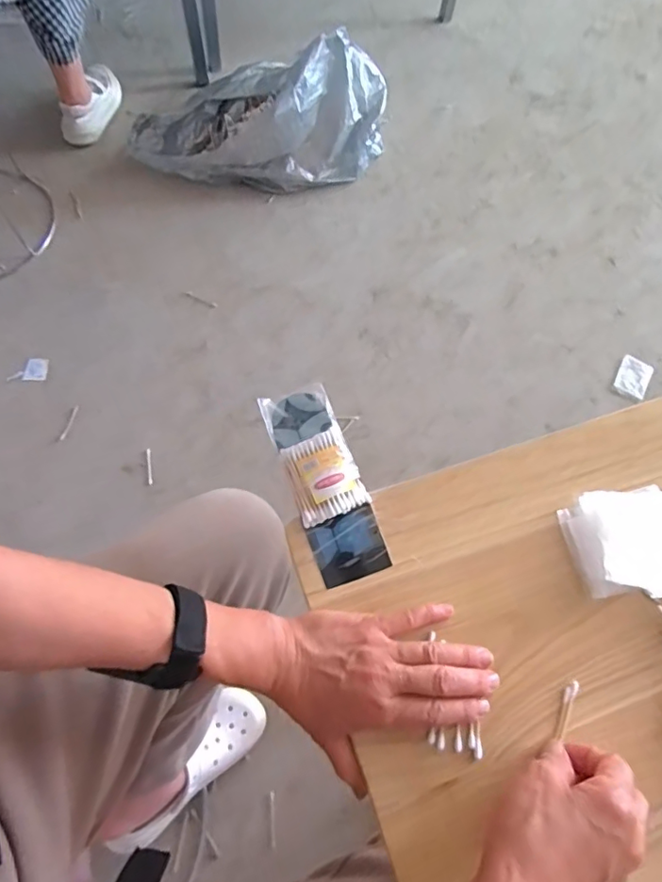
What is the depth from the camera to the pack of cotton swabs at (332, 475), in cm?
47.5
